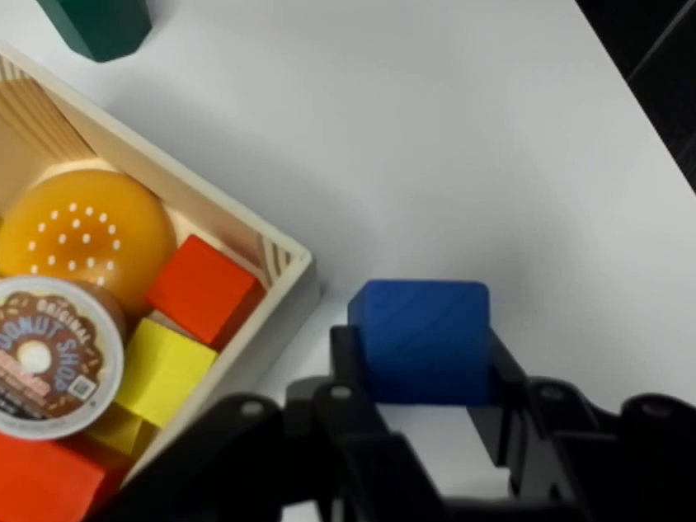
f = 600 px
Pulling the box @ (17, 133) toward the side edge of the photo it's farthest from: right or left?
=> right
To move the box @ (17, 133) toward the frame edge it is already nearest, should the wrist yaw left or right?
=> right
